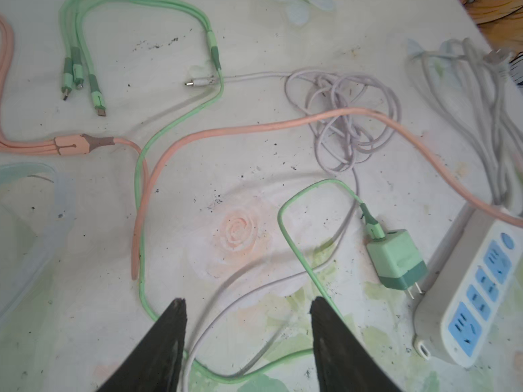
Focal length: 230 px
Q: Someone wants to drag the scuffed mint-green plastic charger block @ x=399, y=264 to the green connector @ x=98, y=98. Do they drag it right or left in the picture? Return JSON.
A: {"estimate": "left"}
Q: If the fingers spread to 2.1 cm, is the scuffed mint-green plastic charger block @ x=399, y=264 too wide for them? Return JSON.
A: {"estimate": true}
Q: Given that the peach connector @ x=78, y=144 won't move, must the scuffed mint-green plastic charger block @ x=399, y=264 go left or right to reach it? Return JSON.
A: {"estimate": "left"}
Q: Starting from the scuffed mint-green plastic charger block @ x=399, y=264, which way in the image do you go to reach the green connector @ x=98, y=98: up or down? Return JSON.
A: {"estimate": "up"}
Q: Where is the peach connector @ x=78, y=144 vertically in the frame compared to the scuffed mint-green plastic charger block @ x=399, y=264, up or down? Return JSON.
A: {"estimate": "up"}
